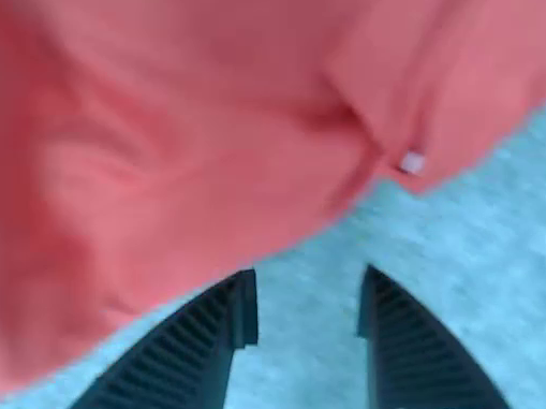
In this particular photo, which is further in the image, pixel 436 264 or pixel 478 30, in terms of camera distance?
pixel 436 264

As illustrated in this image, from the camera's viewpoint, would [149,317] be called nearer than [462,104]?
No

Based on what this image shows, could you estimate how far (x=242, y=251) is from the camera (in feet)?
0.65

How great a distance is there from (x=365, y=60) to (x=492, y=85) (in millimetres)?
45

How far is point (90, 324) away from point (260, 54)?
0.13 meters

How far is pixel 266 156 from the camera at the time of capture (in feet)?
0.59

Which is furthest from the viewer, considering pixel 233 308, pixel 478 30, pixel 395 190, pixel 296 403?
pixel 296 403

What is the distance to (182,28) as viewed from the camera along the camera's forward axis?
17.1 cm

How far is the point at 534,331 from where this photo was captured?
20.8 cm

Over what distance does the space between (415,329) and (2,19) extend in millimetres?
171

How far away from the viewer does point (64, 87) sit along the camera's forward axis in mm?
181

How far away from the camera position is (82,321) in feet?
0.68

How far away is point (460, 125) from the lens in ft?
0.55

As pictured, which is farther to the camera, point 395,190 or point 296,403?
point 296,403

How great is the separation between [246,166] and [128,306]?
0.264ft

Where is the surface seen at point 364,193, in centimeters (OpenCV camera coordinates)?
(3.7, -0.4, 19.3)

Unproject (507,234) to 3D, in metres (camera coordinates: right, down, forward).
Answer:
(0.096, 0.012, 0.196)

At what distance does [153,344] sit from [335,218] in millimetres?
101

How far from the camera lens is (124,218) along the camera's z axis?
0.639 feet

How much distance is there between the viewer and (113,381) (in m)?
0.09

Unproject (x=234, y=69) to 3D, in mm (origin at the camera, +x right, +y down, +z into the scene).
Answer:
(-14, -48, 174)

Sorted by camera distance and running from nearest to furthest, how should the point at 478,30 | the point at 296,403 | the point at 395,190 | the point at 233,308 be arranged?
the point at 233,308
the point at 478,30
the point at 395,190
the point at 296,403

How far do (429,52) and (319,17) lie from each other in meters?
0.04
